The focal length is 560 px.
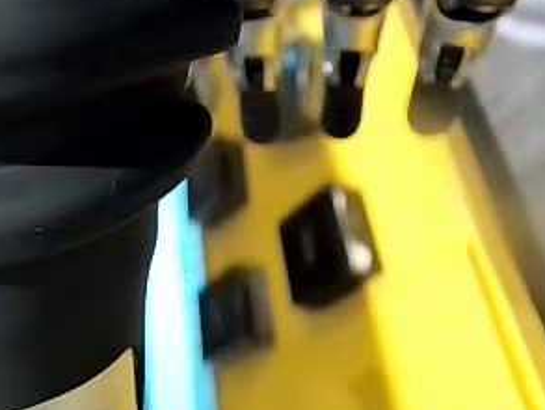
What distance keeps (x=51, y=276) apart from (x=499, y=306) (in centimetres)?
50.7

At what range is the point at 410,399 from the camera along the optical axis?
533 mm

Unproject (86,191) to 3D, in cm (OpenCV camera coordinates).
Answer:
(-1.9, -0.2, 5.8)

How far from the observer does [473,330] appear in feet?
1.623

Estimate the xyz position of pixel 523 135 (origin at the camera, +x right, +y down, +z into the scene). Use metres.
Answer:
(0.319, -0.090, 0.716)

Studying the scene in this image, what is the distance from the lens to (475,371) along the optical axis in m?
0.487

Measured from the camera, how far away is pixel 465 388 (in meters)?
0.491

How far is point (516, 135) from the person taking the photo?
72.4 centimetres

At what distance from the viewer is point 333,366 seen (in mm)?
619

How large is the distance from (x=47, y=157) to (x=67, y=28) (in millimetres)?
13

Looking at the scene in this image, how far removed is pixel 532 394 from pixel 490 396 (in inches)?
1.29

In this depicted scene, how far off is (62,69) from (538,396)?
504 millimetres

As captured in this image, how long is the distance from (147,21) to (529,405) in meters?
0.490

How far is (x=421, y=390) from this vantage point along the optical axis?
52.5cm

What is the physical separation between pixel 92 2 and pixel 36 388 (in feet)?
0.150

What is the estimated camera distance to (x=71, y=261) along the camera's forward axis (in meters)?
0.063

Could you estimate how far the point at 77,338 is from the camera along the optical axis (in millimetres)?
69

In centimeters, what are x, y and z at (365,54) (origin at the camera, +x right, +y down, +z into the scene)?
(2.3, -3.8, 14.2)
